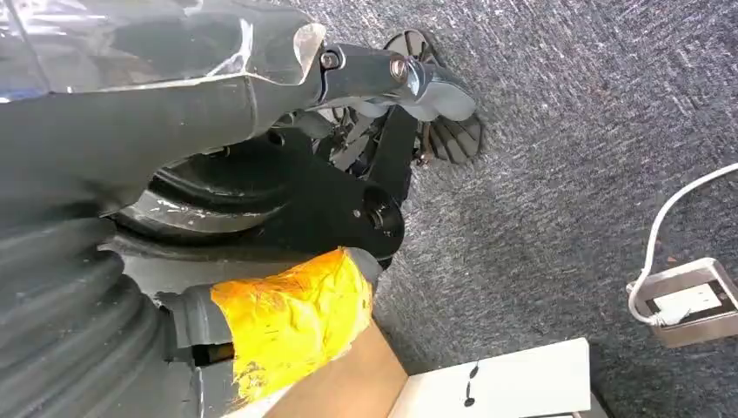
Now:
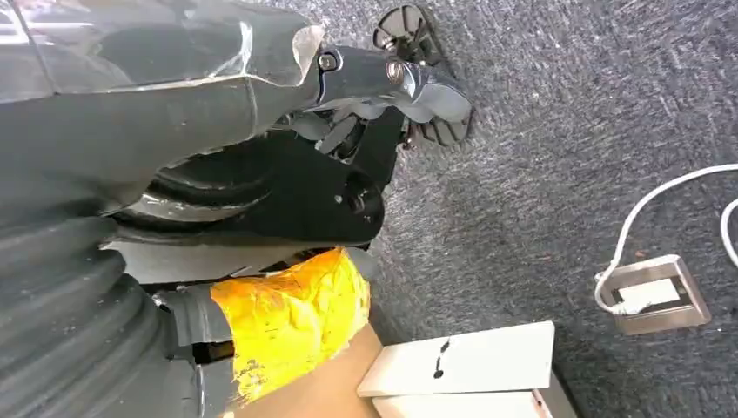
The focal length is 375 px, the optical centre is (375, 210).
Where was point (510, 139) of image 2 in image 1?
[523, 152]
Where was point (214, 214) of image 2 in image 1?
[235, 223]
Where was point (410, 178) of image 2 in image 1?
[424, 199]
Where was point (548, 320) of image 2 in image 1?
[581, 337]
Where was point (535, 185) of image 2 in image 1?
[553, 196]
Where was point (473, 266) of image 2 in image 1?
[496, 284]
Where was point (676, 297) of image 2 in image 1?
[718, 303]
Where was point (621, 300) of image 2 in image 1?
[658, 311]
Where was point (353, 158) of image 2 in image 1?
[369, 174]
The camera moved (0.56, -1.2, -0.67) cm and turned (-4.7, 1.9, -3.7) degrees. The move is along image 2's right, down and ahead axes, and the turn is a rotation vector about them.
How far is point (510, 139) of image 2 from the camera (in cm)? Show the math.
In image 1: (523, 152)
Lens distortion: small
Corrected for the turn = (523, 152) rotated by (4.7, -1.9, 3.7) degrees = (515, 130)
Shift in y = 130 - 139 = -9 px, too small to triangulate
Depth by eye ≈ 57.6 cm
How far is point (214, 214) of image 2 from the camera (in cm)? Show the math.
In image 1: (235, 223)
Lens distortion: small
Corrected for the turn = (235, 223) rotated by (4.7, -1.9, 3.7) degrees = (221, 183)
Shift in y = 183 - 214 = -31 px
Pixels from centre = 183 - 210 = -27 px
Depth = (focal length * move down - pixels from centre * move ahead) / shift = (375 * (-1.2) - (-27) * (-0.67)) / (-31) = (-450 - 18.09) / (-31) = -468.09 / (-31) = 15.1 cm
